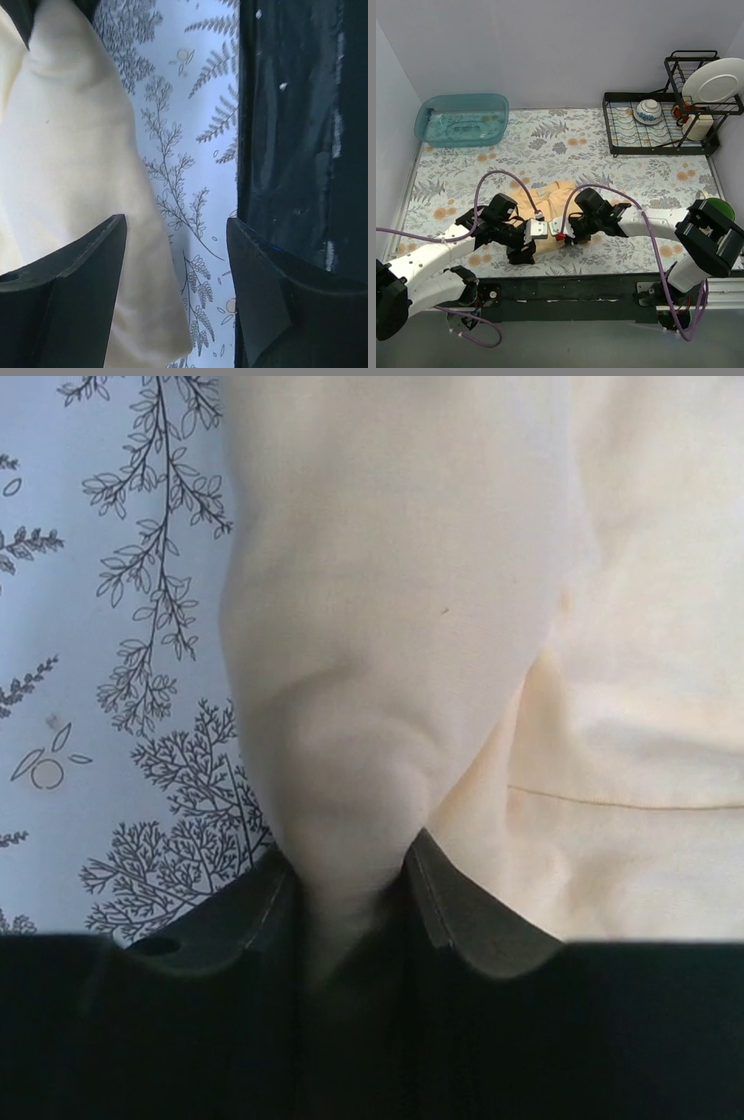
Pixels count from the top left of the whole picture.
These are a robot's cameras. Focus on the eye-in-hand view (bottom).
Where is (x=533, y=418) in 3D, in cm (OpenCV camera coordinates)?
(3.6, -7.3, 13.5)

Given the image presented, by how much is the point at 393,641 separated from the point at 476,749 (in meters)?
0.036

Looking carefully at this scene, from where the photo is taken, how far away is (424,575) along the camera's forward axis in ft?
0.388

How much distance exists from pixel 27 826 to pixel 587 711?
14.5 cm

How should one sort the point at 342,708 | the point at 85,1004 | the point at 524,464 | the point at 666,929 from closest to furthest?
the point at 85,1004 < the point at 342,708 < the point at 524,464 < the point at 666,929

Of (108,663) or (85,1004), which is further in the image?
(108,663)

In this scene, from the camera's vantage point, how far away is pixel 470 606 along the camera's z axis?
125 mm

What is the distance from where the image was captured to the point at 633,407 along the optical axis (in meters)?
0.162

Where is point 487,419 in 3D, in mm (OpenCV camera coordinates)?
(24, -68, 127)

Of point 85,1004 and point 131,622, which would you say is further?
point 131,622

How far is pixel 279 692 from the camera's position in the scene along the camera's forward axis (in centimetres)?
11.2

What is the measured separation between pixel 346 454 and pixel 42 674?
0.291 ft

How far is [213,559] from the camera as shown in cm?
15.1

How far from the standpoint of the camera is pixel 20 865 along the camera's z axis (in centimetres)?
14.6

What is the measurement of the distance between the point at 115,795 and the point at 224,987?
4.28 inches

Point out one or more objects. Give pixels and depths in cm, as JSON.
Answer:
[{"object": "t-shirt", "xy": [362, 686], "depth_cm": 11.2}]

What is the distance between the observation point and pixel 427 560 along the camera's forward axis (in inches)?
4.67

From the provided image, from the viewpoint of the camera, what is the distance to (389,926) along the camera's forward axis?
0.376 feet
